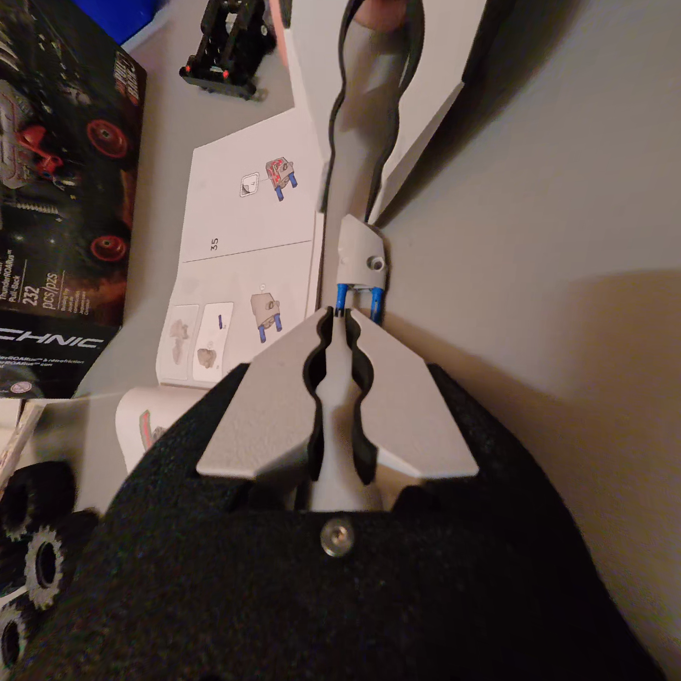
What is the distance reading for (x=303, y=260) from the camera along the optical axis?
0.174 metres

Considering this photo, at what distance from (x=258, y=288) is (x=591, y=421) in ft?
0.587

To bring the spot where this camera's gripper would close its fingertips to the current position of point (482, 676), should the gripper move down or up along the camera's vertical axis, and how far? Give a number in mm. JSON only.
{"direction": "down", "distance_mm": 58}

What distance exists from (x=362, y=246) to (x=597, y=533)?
0.493 ft

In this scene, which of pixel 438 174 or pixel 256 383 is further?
pixel 438 174

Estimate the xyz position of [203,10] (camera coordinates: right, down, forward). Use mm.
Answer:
(-125, -301, 260)

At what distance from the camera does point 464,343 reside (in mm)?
132

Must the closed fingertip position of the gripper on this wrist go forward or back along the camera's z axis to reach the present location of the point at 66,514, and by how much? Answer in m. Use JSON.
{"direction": "forward", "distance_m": 0.081}

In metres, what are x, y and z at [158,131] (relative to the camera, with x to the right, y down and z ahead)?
(-0.168, -0.192, 0.263)

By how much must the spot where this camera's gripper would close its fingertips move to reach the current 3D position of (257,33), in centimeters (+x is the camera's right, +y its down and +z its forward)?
(-5.8, -20.0, 4.7)

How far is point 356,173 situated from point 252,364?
0.135 m

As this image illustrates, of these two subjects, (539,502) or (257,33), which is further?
(257,33)

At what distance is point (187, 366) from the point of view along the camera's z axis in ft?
0.639

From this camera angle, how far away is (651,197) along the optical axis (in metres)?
0.111

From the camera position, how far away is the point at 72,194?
22.0 centimetres

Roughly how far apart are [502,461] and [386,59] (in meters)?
0.222

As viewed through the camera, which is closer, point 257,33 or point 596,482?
point 596,482

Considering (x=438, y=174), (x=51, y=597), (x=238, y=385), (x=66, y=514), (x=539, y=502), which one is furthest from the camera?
(x=66, y=514)

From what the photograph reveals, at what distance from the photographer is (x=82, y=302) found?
0.723ft

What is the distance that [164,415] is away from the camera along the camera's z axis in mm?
167

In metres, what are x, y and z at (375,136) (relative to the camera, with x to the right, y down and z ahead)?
(0.021, -0.119, 0.166)

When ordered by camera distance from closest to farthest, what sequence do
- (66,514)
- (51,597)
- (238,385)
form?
(238,385)
(51,597)
(66,514)

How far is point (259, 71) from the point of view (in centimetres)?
21.6

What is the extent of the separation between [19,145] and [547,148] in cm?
32.3

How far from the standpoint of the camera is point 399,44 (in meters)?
0.168

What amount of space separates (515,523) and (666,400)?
0.095 meters

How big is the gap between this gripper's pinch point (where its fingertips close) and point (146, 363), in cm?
17.1
